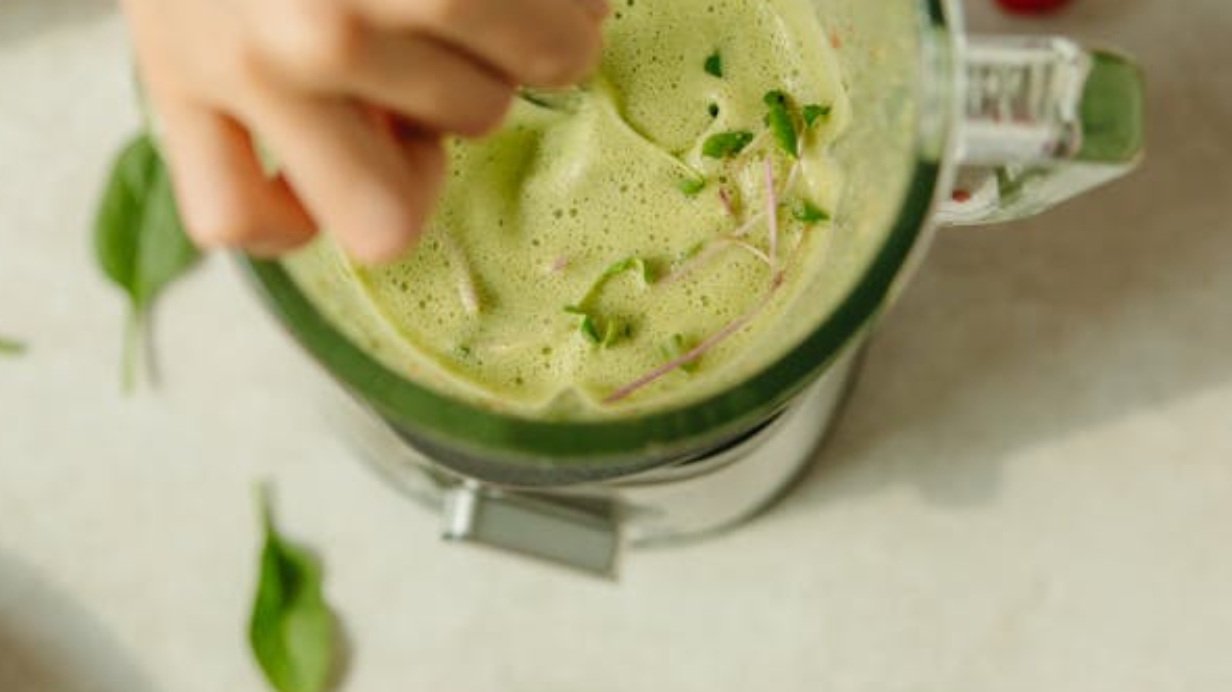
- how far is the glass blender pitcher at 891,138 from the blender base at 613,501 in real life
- 0.144 meters.
